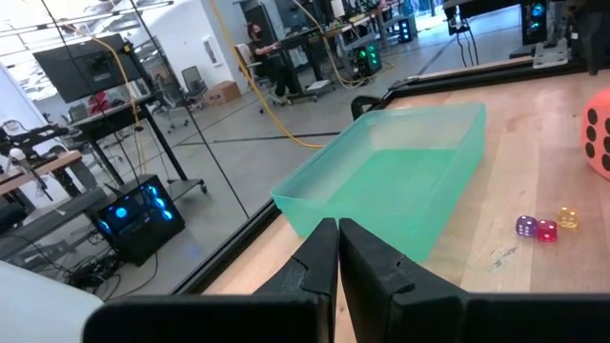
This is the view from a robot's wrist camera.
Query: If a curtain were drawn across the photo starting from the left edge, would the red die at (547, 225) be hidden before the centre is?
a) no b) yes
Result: a)
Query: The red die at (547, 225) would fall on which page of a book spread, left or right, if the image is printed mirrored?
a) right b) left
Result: b)
